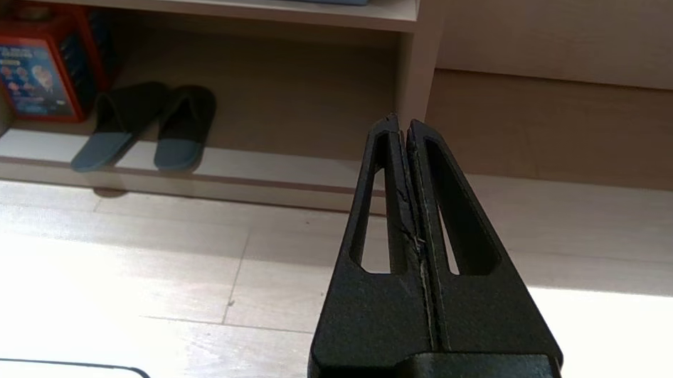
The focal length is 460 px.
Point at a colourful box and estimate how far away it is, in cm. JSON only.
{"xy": [35, 52], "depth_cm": 83.8}
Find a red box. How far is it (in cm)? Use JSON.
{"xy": [89, 18], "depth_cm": 94.1}
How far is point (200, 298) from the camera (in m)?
0.764
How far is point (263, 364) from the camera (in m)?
0.695
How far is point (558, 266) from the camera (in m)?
0.856
